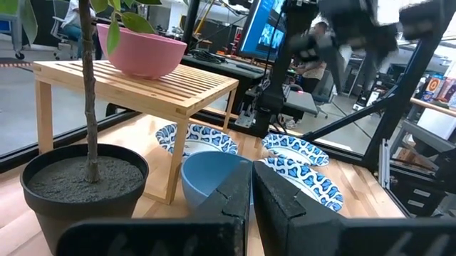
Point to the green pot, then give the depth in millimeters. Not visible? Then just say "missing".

missing

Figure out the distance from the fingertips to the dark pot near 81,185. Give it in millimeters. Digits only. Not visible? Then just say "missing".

222

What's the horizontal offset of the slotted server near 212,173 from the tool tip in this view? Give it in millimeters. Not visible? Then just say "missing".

missing

